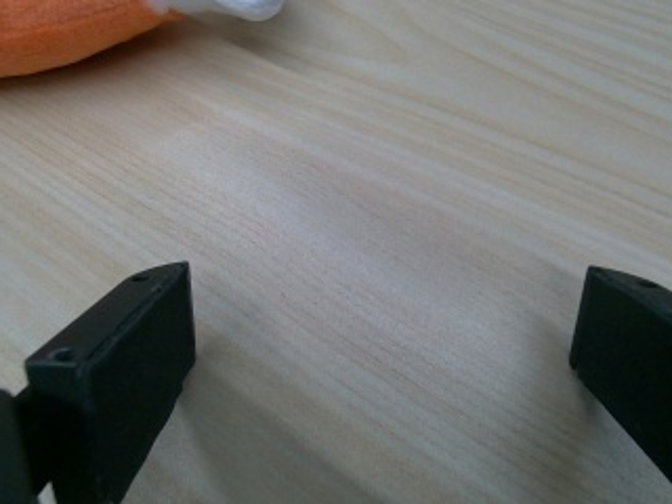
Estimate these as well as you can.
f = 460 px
Question: If I'm looking through this camera, how far away is point (494, 215), in cm? Answer in a sentence.
Answer: It's roughly 11.9 cm from the lens.

Question: What's the depth to point (597, 169), in cm? Answer in a sentence.
Answer: It's roughly 12.6 cm from the lens.

Question: Can you estimate how far the toy at (9, 36) is from point (597, 169), in cm? Tell me briefly.
Answer: Close to 16.7 cm.

Question: How far does the camera sit from the toy at (9, 36), in cm? Tell me briefly.
Answer: Roughly 12.5 cm.

Question: Find the depth of point (620, 471). Answer in cm. Answer in a sentence.
Answer: The depth is 9.0 cm.

